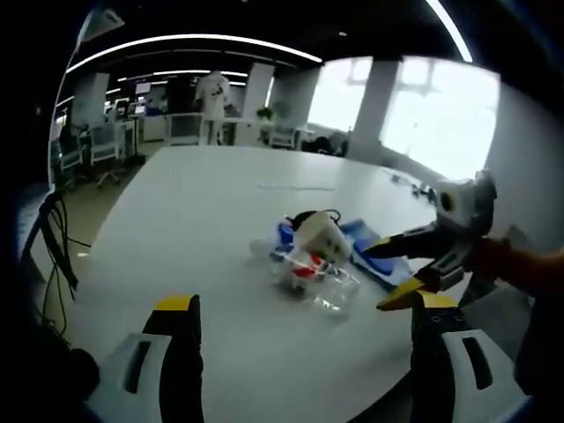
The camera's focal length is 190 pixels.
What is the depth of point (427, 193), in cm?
107.7
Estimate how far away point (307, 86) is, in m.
3.941
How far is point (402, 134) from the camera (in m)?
2.283
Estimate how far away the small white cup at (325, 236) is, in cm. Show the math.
Physical size ~ 5.5 cm
Endpoints: (317, 253), (333, 221)
Apparent size = sqrt((333 - 317)**2 + (253 - 221)**2) = 36 px
Distance = focal length * physical size / apparent size = 190 * 5.5 / 36 = 29.0 cm
